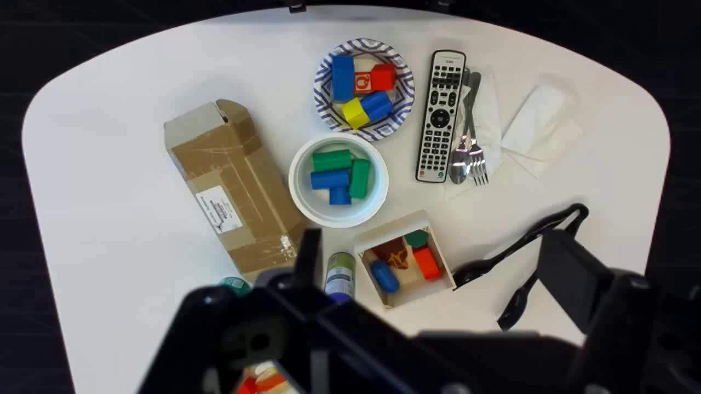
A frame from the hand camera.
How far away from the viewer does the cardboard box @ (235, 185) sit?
I'd say 61.5 centimeters.
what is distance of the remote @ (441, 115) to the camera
Its depth is about 64.0 centimeters.
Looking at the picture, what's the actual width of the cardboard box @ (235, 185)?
About 13.7 centimeters across.
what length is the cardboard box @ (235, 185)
Somewhere around 27.2 centimeters.
